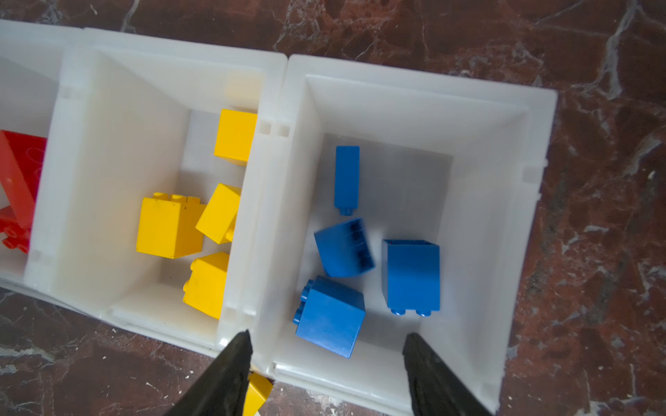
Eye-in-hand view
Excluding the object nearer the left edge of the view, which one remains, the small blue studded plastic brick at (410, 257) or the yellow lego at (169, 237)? the small blue studded plastic brick
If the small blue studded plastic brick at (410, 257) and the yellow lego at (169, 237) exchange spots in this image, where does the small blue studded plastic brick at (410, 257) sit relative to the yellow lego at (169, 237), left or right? left
